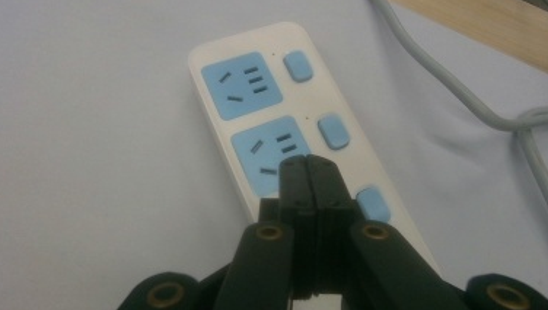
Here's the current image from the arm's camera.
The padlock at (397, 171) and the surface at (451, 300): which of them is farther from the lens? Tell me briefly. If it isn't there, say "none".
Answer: none
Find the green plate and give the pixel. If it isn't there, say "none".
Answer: none
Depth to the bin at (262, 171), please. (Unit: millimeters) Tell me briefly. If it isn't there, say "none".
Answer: none
